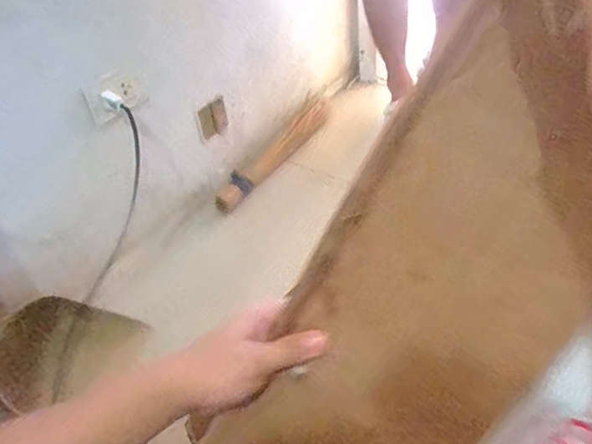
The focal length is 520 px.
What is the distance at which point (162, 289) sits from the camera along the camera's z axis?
114.7 centimetres

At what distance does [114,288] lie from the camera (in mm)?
1103

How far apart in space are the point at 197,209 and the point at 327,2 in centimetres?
68.2

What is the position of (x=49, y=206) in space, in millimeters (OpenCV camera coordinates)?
(-482, -31, 1031)

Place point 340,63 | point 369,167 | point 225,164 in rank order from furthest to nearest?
1. point 340,63
2. point 225,164
3. point 369,167

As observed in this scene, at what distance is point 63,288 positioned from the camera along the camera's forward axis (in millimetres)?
1064

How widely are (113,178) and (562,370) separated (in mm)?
882

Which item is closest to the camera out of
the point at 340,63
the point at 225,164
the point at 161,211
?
the point at 161,211

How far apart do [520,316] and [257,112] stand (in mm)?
993

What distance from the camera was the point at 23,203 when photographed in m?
1.012

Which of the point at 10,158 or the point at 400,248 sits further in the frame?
the point at 10,158

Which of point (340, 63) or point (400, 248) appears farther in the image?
point (340, 63)

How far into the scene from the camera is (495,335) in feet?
1.182

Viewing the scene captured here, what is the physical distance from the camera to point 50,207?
3.394 feet

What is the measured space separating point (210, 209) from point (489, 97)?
93.3 centimetres

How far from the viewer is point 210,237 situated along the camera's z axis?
46.78 inches

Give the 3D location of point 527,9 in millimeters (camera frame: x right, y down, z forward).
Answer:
(128, -118, 287)

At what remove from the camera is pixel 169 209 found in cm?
113.6

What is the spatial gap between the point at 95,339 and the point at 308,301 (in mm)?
681

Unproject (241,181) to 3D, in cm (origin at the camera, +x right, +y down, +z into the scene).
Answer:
(-12.5, -9.4, 120.9)

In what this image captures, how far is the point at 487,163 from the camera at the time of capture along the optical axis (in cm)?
32.8

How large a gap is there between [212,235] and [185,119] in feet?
0.865

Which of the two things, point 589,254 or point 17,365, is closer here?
point 589,254
